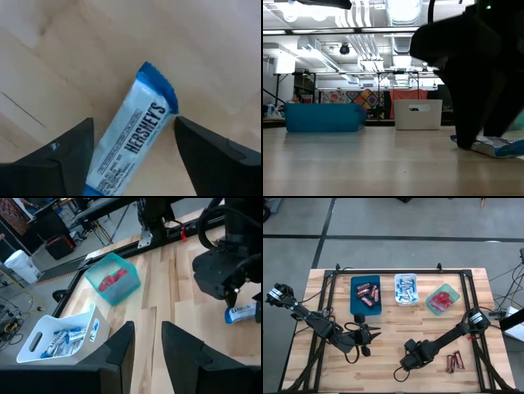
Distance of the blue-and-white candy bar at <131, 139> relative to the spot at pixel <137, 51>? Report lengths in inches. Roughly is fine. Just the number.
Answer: 2
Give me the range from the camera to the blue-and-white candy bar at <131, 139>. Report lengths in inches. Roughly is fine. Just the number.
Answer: 4
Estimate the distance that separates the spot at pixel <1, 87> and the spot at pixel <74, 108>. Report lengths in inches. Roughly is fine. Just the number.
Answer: 2
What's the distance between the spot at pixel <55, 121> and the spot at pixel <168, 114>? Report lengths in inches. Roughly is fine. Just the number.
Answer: 3
